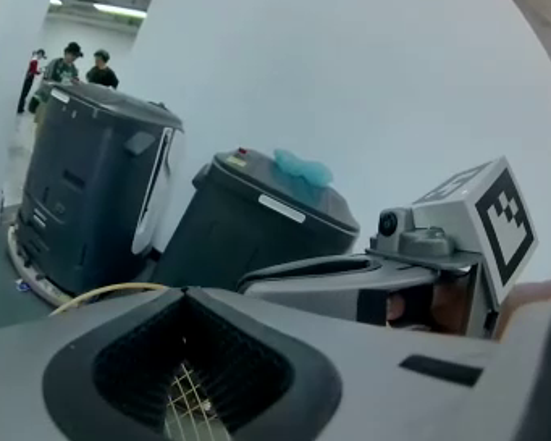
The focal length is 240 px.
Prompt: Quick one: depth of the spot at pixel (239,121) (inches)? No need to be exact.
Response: 52 inches

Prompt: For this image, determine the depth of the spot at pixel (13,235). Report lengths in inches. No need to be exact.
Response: 31 inches

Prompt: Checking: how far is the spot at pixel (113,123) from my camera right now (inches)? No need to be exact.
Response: 26 inches

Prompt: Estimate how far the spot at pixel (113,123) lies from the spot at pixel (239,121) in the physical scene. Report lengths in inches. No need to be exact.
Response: 31 inches

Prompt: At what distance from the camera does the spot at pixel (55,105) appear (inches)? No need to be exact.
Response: 24 inches

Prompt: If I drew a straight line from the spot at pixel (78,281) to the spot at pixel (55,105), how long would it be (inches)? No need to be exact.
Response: 31 inches

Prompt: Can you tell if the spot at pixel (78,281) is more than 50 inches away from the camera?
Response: Nope

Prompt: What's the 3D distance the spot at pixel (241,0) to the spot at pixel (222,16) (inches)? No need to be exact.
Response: 6 inches

